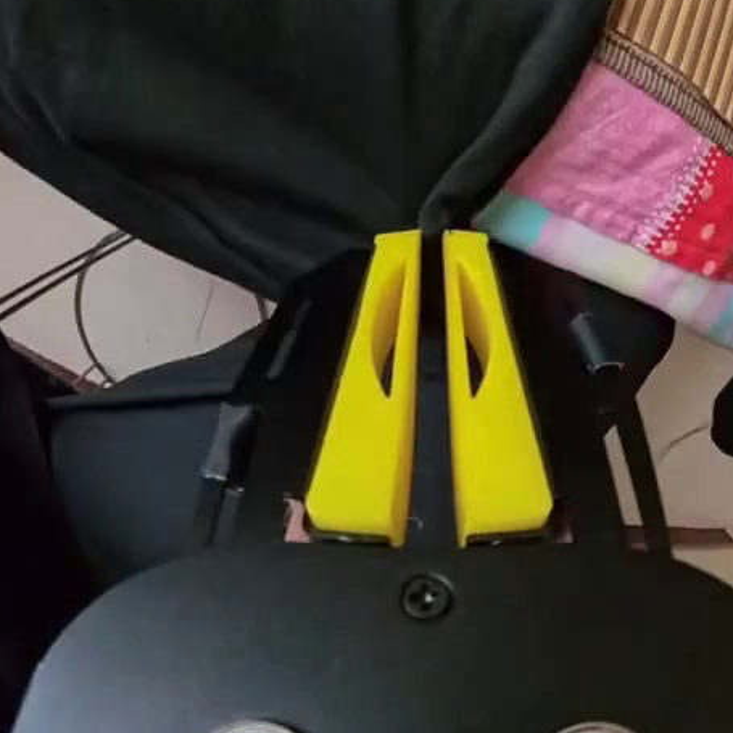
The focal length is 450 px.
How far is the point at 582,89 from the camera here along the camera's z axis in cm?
16.9

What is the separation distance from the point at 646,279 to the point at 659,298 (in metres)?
0.02

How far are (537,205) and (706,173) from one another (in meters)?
0.10

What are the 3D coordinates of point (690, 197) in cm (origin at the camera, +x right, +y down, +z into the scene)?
(17.9, -8.5, 19.5)

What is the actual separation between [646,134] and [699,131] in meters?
0.04

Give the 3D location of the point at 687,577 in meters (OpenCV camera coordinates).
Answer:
(0.040, 0.030, 0.048)

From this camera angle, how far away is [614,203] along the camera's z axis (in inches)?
8.15

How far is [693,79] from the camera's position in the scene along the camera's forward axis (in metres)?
0.16

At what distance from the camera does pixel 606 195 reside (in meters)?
0.20

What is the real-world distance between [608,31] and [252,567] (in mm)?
238

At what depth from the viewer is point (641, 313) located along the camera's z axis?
25.5 centimetres

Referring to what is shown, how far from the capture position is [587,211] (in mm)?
215

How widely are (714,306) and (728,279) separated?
0.02 meters

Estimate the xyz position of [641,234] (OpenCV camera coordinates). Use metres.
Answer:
(0.155, -0.068, 0.216)

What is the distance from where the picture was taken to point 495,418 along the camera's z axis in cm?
7.6

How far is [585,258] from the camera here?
0.771ft

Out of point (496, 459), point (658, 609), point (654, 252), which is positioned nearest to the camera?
point (658, 609)

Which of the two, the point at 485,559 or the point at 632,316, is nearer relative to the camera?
the point at 485,559

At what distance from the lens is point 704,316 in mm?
256

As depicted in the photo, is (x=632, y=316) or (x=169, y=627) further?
(x=632, y=316)

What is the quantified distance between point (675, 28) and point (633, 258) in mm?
133

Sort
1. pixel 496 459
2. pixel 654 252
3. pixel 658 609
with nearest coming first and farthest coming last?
pixel 658 609 → pixel 496 459 → pixel 654 252

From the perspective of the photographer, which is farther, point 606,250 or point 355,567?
point 606,250
